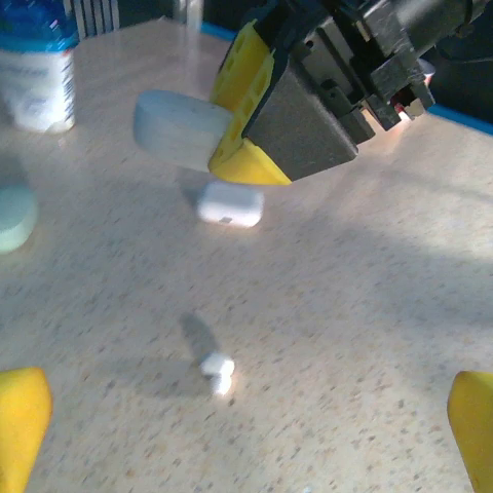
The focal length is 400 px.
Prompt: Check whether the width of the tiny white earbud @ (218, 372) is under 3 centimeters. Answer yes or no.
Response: Yes.

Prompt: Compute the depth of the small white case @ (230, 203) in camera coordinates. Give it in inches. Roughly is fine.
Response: 14 inches.

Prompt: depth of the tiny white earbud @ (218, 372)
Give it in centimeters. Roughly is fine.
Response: 25 centimeters.

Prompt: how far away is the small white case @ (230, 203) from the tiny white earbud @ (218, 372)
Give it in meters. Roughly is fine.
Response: 0.15 meters.

